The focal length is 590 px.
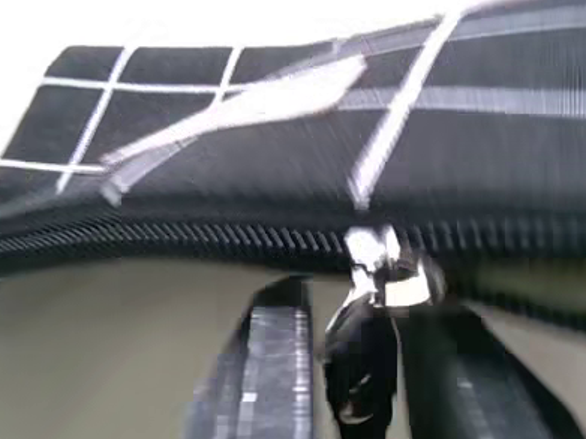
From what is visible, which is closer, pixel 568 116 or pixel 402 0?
pixel 568 116

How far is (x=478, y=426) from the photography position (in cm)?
6.2

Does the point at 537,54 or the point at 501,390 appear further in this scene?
the point at 537,54

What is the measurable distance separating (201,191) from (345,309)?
1.22 inches

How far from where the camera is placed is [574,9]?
0.112m

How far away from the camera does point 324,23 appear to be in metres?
0.198

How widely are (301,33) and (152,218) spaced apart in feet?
0.405

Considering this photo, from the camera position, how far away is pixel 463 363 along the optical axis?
0.071m

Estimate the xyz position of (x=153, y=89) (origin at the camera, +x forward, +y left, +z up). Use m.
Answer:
(0.179, 0.042, 0.039)

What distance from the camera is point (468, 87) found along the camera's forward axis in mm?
97

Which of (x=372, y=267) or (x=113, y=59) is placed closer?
(x=372, y=267)

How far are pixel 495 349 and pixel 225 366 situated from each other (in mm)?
34

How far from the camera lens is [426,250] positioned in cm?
7.9

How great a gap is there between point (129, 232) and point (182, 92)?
8.5 centimetres

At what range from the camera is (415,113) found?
9.5 centimetres

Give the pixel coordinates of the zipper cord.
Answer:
(357, 376)

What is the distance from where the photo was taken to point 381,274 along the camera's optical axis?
7.9 cm

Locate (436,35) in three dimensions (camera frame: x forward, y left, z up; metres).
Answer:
(0.115, -0.028, 0.036)
